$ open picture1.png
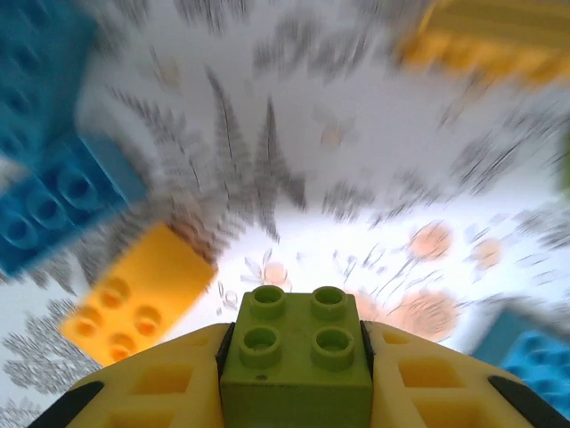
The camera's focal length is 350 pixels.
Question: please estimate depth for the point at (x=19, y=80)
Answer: 126 millimeters

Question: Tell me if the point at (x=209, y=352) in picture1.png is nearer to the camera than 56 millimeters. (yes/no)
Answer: no

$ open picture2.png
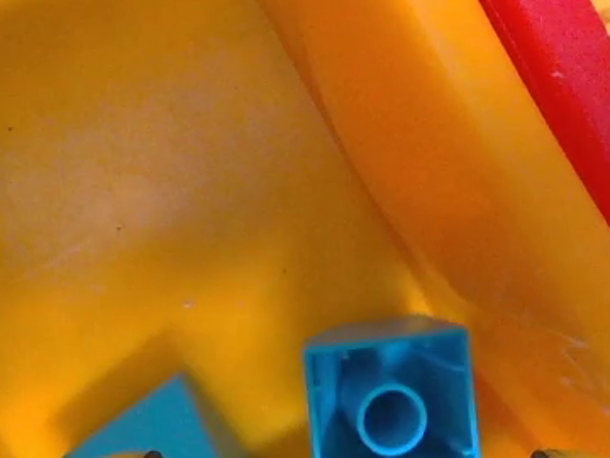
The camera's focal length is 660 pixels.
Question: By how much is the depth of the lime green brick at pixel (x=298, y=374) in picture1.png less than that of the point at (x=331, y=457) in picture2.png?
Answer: 67 millimeters

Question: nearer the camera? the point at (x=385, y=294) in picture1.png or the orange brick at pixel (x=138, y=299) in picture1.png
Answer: the orange brick at pixel (x=138, y=299) in picture1.png

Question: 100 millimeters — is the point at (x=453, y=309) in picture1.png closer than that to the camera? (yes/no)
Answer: no

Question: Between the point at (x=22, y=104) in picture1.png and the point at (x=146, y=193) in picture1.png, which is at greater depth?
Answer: the point at (x=146, y=193) in picture1.png

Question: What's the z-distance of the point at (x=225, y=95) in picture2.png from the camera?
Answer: 154 millimeters

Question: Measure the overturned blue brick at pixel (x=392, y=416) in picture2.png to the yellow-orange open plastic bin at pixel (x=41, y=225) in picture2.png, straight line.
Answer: 87 millimeters

